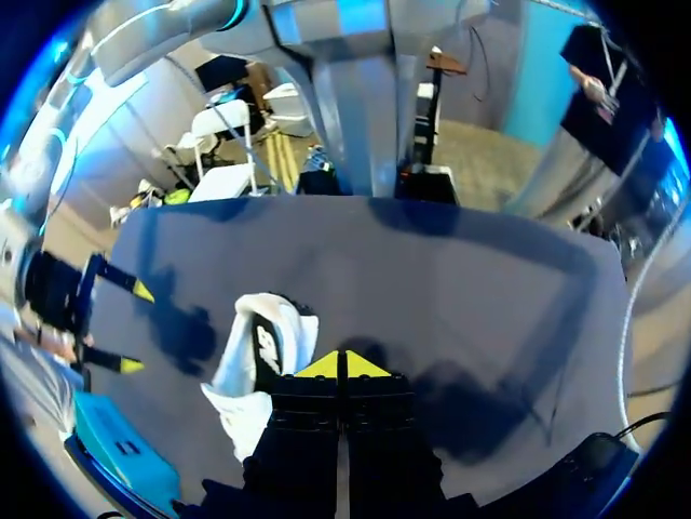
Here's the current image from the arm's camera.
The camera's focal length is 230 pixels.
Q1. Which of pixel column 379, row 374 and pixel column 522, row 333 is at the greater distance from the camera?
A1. pixel column 522, row 333

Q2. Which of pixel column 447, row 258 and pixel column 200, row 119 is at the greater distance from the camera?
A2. pixel column 200, row 119

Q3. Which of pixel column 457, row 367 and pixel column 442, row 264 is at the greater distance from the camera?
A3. pixel column 442, row 264

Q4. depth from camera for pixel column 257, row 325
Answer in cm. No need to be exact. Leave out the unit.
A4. 26

